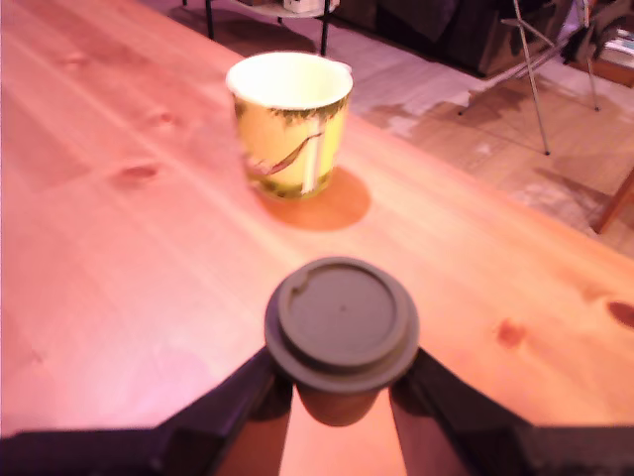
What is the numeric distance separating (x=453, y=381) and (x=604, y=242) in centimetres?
161.6

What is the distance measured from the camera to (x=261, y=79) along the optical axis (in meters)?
0.33

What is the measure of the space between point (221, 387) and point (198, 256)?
206 mm

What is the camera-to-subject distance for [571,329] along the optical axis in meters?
0.27

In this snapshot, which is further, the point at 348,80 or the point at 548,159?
the point at 548,159

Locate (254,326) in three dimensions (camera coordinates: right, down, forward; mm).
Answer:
(-38, 48, 254)

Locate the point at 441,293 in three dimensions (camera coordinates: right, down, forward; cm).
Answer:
(7.6, 3.2, 28.2)

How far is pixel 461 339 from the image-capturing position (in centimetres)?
25.8

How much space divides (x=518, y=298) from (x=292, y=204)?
0.545 ft

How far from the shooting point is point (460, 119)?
197.4cm

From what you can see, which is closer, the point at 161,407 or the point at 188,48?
the point at 161,407

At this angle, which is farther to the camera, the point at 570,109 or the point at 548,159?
the point at 570,109

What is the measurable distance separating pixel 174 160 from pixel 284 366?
0.994 ft

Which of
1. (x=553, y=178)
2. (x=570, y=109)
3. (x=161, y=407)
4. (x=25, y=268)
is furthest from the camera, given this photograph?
(x=570, y=109)

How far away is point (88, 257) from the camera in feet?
0.93

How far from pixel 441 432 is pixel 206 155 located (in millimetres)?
331

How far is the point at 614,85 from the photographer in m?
2.36

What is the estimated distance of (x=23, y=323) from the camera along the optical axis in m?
0.24

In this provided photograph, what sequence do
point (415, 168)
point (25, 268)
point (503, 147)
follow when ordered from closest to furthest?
point (25, 268)
point (415, 168)
point (503, 147)

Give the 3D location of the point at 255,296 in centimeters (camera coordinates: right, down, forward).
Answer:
(-3.9, 3.3, 27.0)

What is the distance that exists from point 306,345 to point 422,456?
0.105 ft

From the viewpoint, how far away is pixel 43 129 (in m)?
0.38

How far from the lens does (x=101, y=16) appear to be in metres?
0.56
